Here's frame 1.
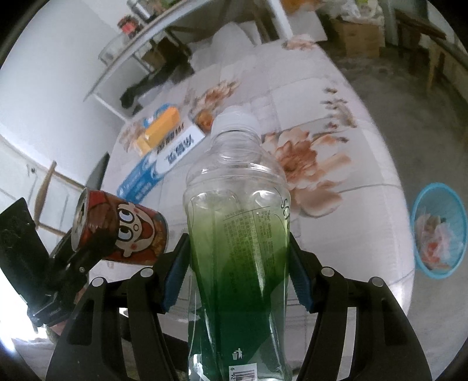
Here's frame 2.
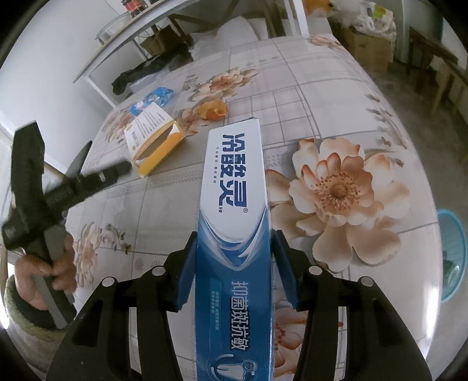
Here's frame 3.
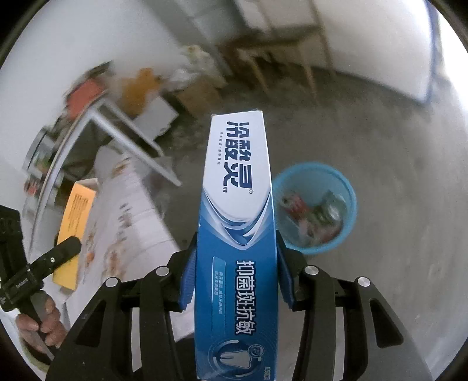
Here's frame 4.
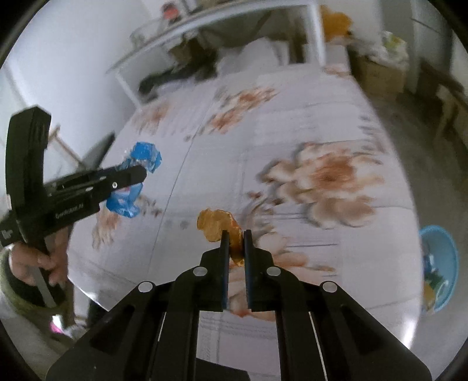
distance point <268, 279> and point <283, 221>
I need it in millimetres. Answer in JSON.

{"estimate_mm": 130}

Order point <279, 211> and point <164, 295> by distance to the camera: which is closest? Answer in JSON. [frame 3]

{"estimate": "point <164, 295>"}

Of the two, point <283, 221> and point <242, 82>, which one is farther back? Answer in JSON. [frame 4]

{"estimate": "point <242, 82>"}

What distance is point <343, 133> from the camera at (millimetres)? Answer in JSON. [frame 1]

{"estimate_mm": 162}

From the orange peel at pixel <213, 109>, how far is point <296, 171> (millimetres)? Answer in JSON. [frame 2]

{"estimate_mm": 121}

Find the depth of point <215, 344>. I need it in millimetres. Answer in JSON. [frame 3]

{"estimate_mm": 76}

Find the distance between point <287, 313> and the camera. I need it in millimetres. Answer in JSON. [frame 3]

{"estimate_mm": 519}

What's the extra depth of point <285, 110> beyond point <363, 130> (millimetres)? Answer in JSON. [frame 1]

{"estimate_mm": 39}

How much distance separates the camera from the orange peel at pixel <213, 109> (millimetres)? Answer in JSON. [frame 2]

{"estimate_mm": 189}

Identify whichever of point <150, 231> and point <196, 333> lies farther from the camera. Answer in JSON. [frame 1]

{"estimate": "point <150, 231>"}

